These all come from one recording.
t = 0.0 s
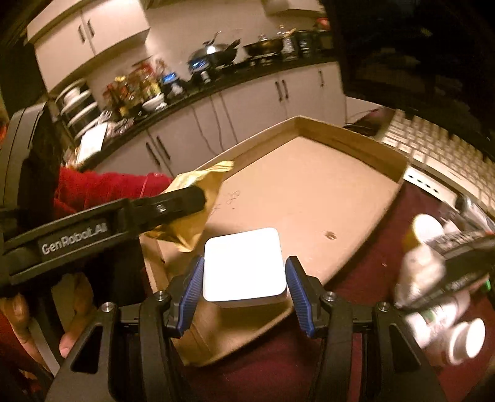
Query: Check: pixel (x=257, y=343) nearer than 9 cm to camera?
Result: no
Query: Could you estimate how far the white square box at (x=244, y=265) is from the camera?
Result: 11.0 cm
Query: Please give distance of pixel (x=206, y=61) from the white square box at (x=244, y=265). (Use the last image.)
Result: 103.2 cm
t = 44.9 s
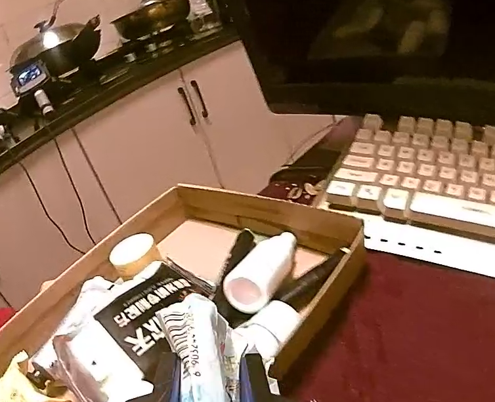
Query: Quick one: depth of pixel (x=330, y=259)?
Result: 28.6 cm
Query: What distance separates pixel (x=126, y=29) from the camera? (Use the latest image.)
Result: 131.8 cm
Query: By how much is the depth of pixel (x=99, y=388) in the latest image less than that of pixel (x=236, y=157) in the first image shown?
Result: 6.0 cm
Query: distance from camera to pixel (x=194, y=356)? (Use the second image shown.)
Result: 10.4 cm
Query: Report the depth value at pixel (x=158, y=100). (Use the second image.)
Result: 112.7 cm
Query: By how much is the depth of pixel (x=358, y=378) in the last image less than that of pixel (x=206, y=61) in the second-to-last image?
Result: 53.4 cm
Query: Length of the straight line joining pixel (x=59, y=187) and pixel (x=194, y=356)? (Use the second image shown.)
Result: 94.5 cm
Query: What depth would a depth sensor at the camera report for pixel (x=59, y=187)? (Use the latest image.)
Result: 93.1 cm
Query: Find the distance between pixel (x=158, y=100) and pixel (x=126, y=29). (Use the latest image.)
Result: 41.7 cm
